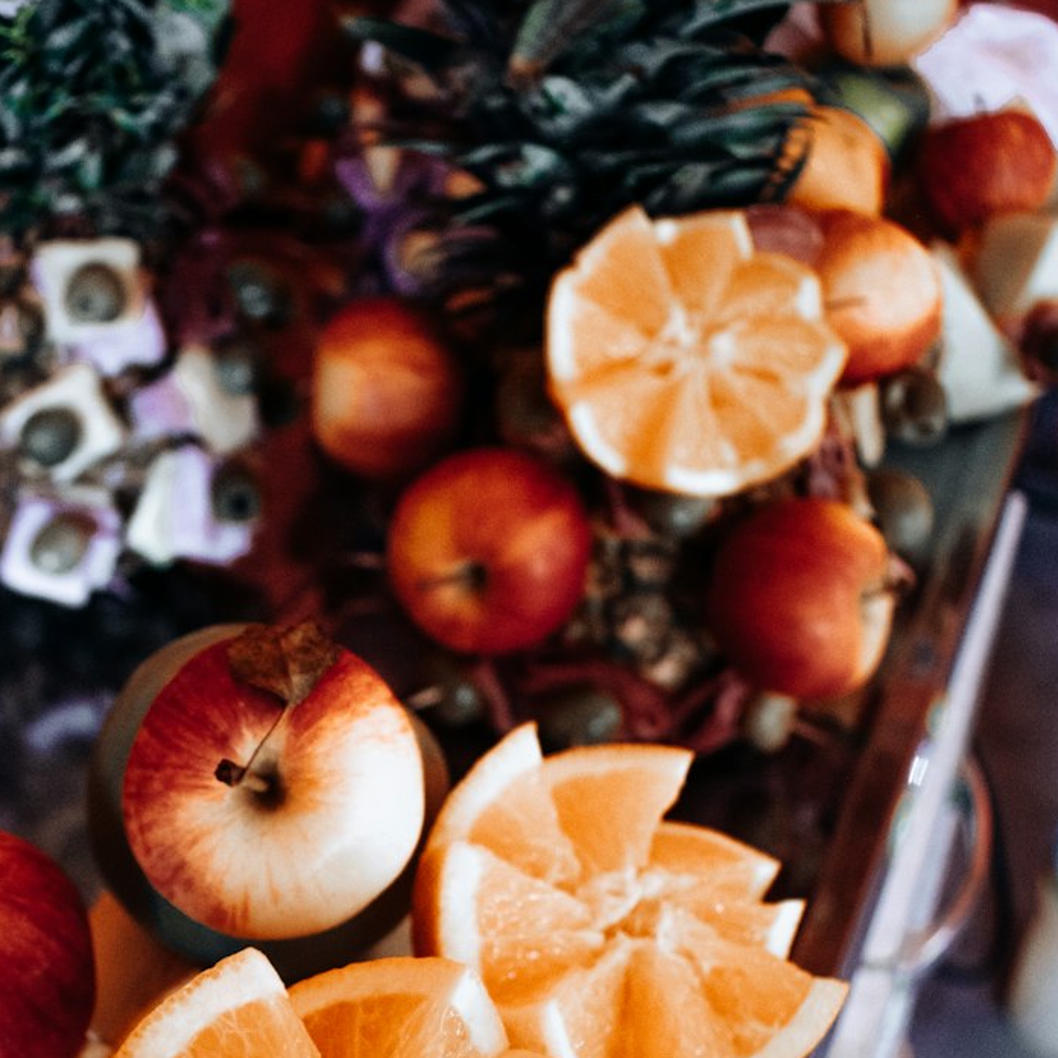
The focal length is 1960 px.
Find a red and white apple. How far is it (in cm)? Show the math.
Location: (272, 783)
Edge pixels: (253, 938), (295, 627)
Apparent size = sqrt((295 - 253)**2 + (938 - 627)**2) = 314 px
Actual size ~ 5.9 cm
Depth = focal length * actual size / apparent size = 1960 * 5.9 / 314 = 36.8 cm
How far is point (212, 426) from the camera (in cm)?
53.4
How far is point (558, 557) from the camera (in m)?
0.493
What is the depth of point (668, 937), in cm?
39.9
